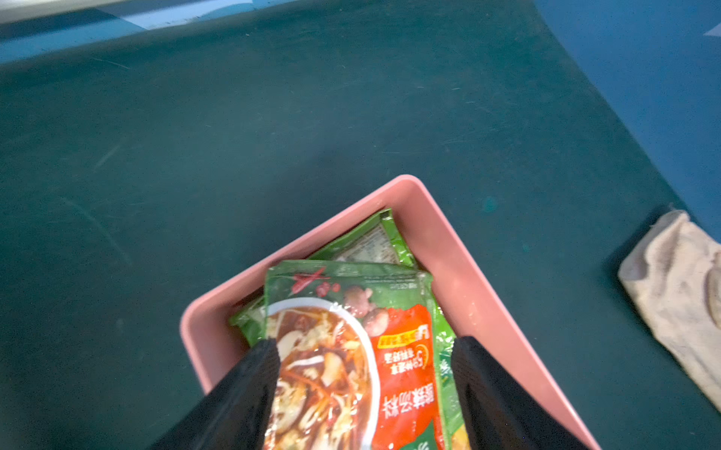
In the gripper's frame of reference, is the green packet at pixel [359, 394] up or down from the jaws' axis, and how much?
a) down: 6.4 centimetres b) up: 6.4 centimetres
a
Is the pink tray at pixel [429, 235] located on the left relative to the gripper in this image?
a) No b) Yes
a
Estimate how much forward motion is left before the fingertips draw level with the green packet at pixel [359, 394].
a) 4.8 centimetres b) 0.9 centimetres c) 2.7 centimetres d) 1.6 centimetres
c
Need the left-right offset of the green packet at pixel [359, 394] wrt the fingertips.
left: 0.6 centimetres
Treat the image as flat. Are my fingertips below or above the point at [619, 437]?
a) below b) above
b
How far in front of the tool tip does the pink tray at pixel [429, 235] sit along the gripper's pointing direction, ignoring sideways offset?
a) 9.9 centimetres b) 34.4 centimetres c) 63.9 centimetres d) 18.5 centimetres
a
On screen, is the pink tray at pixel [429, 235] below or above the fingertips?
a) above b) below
a
